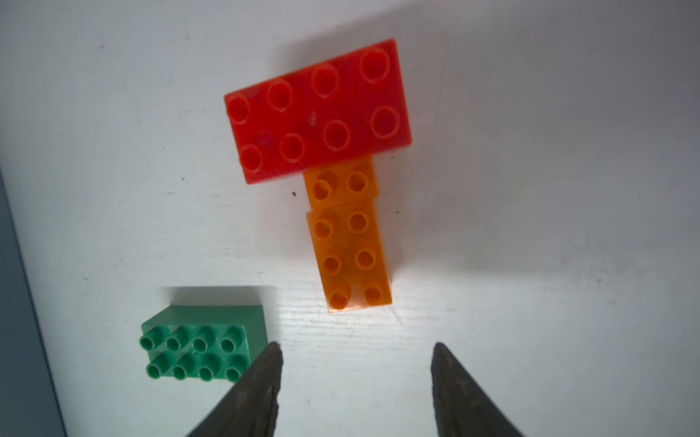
Since the dark green brick located at (205, 343) won't move, the orange brick located at (343, 229) must go to the left in the image to meet it.
The orange brick located at (343, 229) is the target; the vertical direction the dark green brick located at (205, 343) needs to travel in the image is up.
